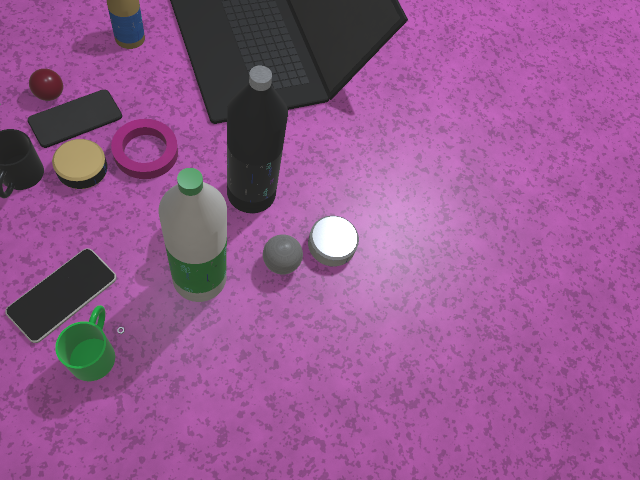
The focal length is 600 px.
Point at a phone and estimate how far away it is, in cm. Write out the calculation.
Location: (74, 118)
Edge pixels: (34, 133), (114, 102)
Size in pixels = √((114 - 34)² + (133 - 102)²) = 86 px
Actual size ≈ 14.9 cm
Depth = focal length · actual size / size in pixels = 600 · 14.9 / 86 = 104.0 cm
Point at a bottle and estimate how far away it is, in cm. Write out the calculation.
Location: (255, 142)
Edge pixels: (227, 139), (283, 139)
Size in pixels = 283 - 227 = 56 px
Actual size ≈ 8.4 cm
Depth = focal length · actual size / size in pixels = 600 · 8.4 / 56 = 90.0 cm
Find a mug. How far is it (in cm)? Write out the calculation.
Location: (21, 170)
Edge pixels: (22, 132), (22, 189)
Size in pixels = 189 - 132 = 57 px
Actual size ≈ 9.4 cm
Depth = focal length · actual size / size in pixels = 600 · 9.4 / 57 = 98.9 cm
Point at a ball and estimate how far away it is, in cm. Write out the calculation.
Location: (46, 84)
Edge pixels: (46, 69), (46, 100)
Size in pixels = 100 - 69 = 31 px
Actual size ≈ 5.4 cm
Depth = focal length · actual size / size in pixels = 600 · 5.4 / 31 = 104.5 cm
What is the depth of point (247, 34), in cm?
122.0
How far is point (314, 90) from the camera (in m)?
1.18
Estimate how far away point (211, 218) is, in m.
0.76
